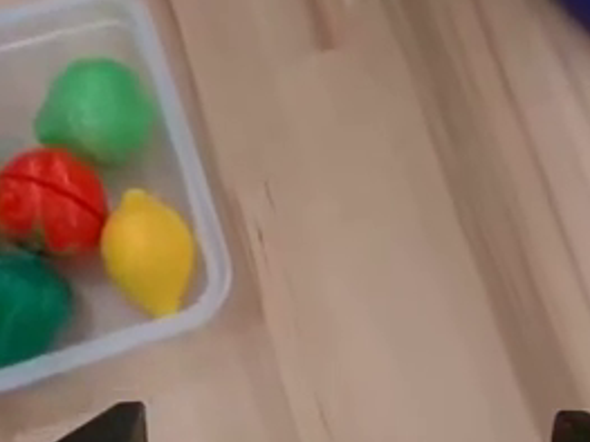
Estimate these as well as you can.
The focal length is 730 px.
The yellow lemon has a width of 4.5 centimeters.
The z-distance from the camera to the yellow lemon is 33.5 centimeters.
